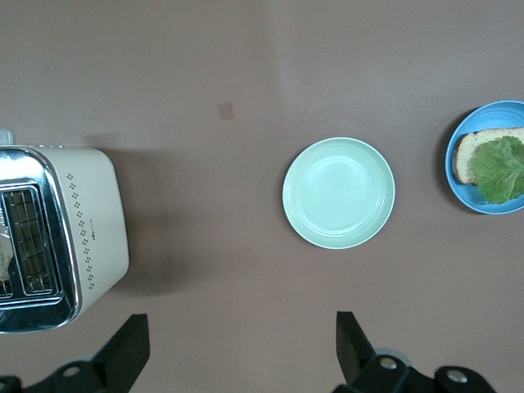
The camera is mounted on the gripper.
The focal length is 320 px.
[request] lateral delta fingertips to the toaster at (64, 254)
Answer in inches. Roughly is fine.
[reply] For the toaster at (64, 254): 10 in to the left.
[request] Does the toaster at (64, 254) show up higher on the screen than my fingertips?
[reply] Yes.
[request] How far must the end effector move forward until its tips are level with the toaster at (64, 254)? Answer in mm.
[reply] 246 mm.
